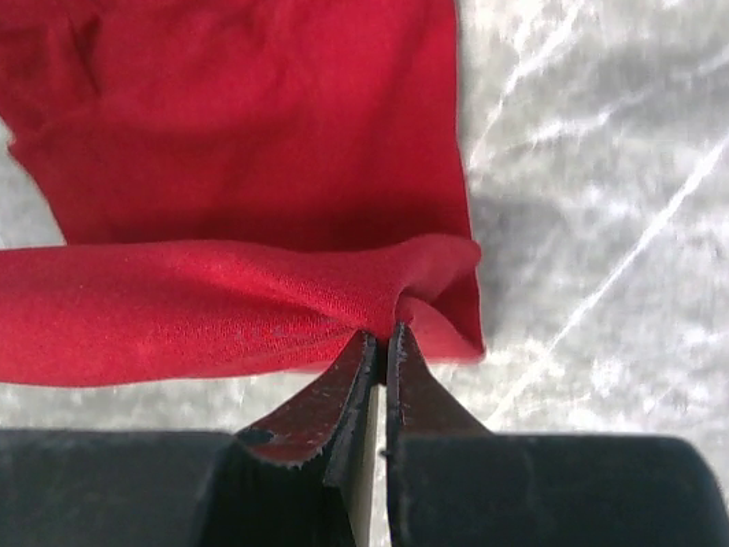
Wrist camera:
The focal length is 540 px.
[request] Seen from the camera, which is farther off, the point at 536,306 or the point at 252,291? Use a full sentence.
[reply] Comparing the point at 252,291 and the point at 536,306, the more distant object is the point at 536,306.
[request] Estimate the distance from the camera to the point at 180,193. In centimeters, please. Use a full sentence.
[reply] The picture puts the point at 180,193 at a depth of 31.9 cm.
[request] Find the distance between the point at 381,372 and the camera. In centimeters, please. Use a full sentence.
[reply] In this image, the depth of the point at 381,372 is roughly 11.8 cm.
